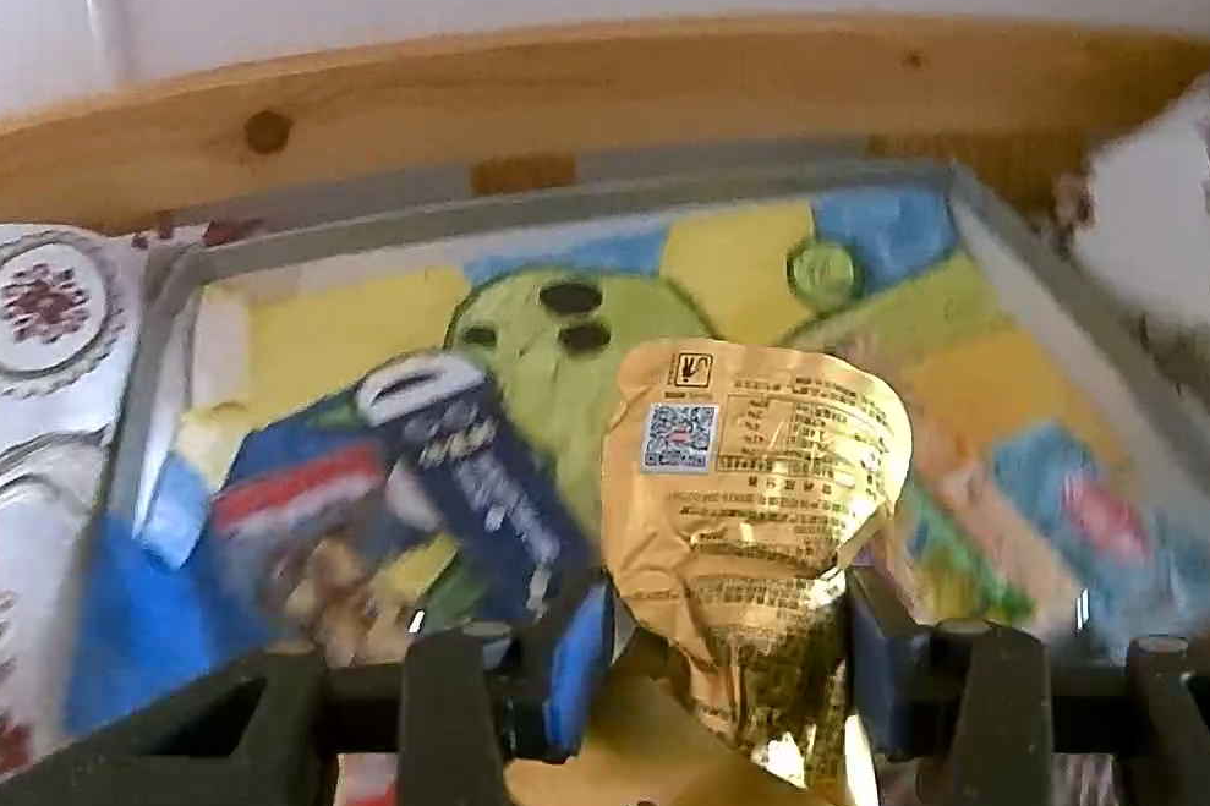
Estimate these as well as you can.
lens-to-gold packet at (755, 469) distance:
150 millimeters.
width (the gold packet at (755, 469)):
40 millimeters.
